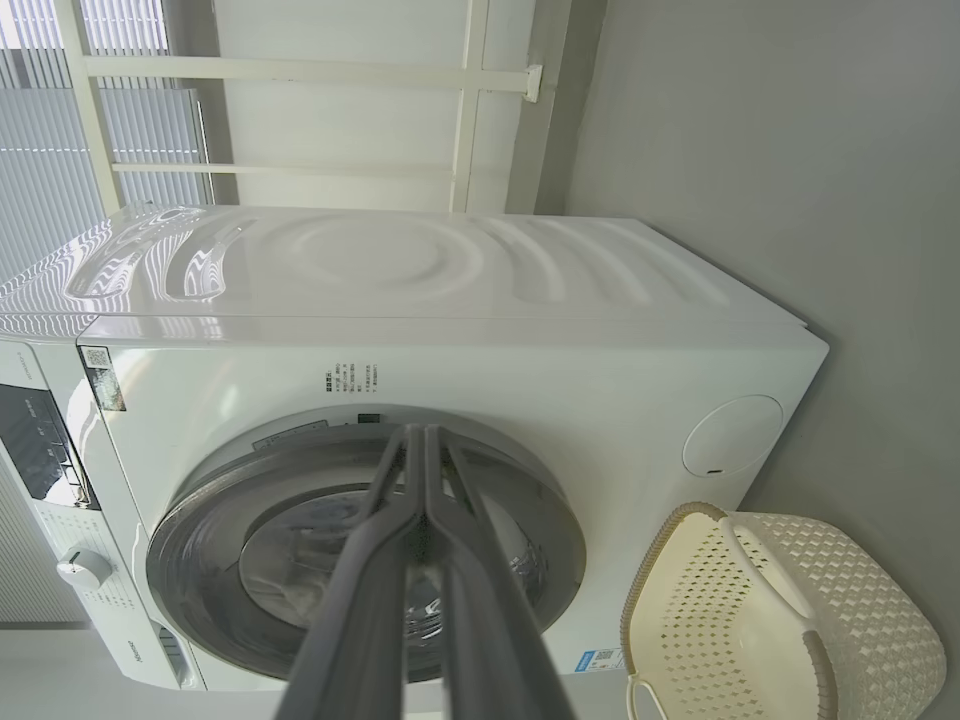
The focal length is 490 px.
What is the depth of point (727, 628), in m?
0.562
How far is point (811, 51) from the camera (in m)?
0.468
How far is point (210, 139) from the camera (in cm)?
102.9
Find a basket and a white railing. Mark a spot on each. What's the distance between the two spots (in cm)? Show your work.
Basket: pixel (775, 631), depth ≈ 53.3 cm
White railing: pixel (469, 78), depth ≈ 98.7 cm
Offset across the image ≈ 92.7 cm
Depth offset = 98.7 - 53.3 = 45.4 cm
Distance = √(offset across the image² + depth offset²) = √(92.7² + 45.4²) = 103.2 cm
